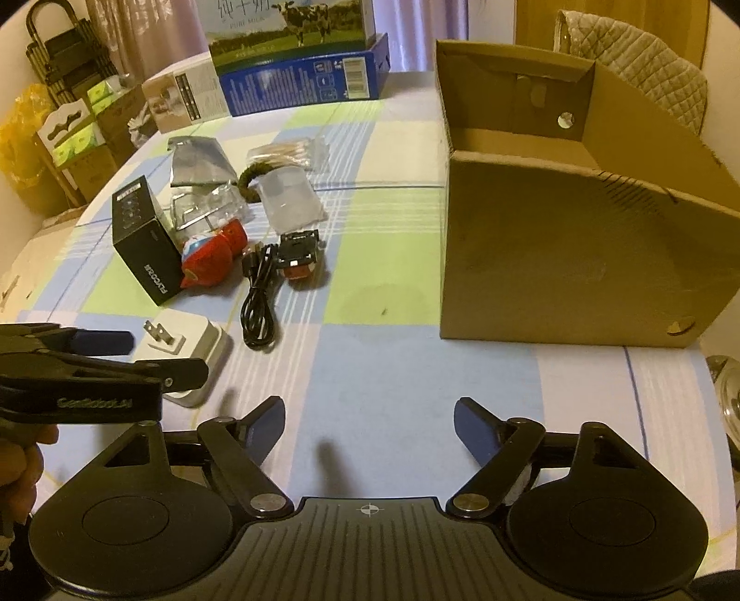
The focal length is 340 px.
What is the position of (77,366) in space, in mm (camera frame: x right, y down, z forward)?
(-141, 22, 125)

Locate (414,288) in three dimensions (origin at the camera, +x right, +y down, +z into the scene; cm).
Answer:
(3.6, -2.5, 25.8)

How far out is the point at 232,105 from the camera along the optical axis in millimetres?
516

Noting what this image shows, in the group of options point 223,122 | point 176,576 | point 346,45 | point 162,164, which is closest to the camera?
point 176,576

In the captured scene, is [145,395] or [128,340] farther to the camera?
[128,340]

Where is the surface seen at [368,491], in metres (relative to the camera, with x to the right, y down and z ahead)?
(0.001, 0.095, 0.178)

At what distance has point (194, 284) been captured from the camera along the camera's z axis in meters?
0.274

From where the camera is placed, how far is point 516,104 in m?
0.351

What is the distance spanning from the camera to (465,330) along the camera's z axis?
216 mm

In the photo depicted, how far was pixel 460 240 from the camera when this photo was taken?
0.513ft

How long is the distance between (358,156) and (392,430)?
32.0cm

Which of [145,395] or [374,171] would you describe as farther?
[374,171]

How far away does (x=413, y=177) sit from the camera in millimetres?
345

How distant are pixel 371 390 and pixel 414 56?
1508 mm

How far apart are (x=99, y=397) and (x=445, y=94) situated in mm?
461

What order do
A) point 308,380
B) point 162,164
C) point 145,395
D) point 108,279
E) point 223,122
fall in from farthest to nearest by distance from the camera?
1. point 223,122
2. point 162,164
3. point 108,279
4. point 308,380
5. point 145,395

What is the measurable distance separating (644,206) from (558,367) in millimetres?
123

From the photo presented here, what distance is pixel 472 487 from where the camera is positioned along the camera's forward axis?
0.206 ft

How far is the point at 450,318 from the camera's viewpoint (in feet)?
0.681

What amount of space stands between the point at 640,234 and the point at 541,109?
1.103ft

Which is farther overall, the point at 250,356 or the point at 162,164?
the point at 162,164

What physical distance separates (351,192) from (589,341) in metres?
0.262

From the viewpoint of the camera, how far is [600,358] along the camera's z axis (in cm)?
20.1
